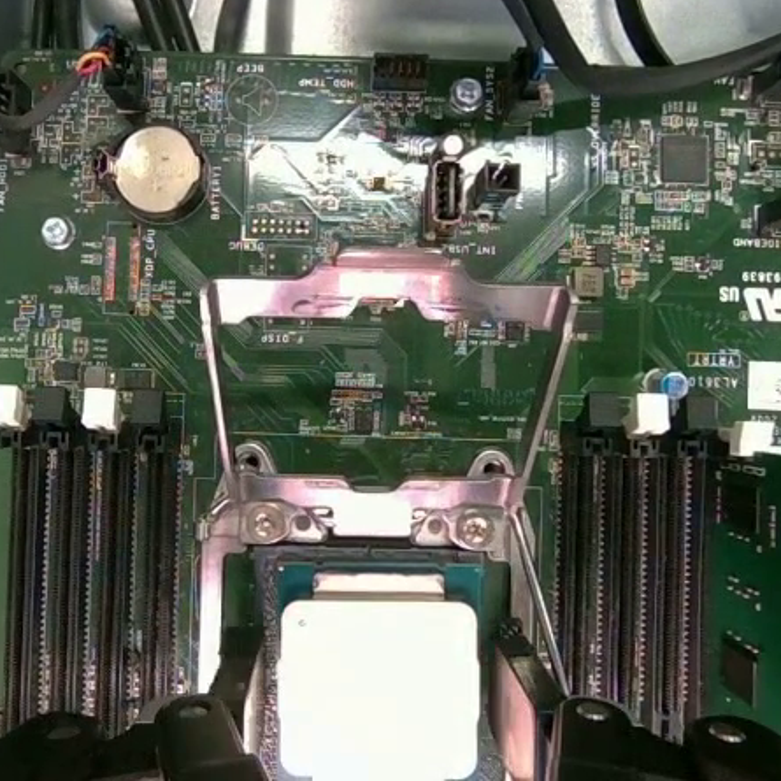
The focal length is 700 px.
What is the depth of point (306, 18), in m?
0.179
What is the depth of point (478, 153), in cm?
16.3
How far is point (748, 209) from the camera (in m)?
0.163
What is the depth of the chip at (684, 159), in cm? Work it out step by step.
Real size ≈ 1.2 cm
Edge pixels: (660, 159), (709, 159)
Size in the image = 709 − 660 = 49 px
Depth = focal length × real size ÷ size in the image = 700 × 1.2 ÷ 49 = 17.1 cm
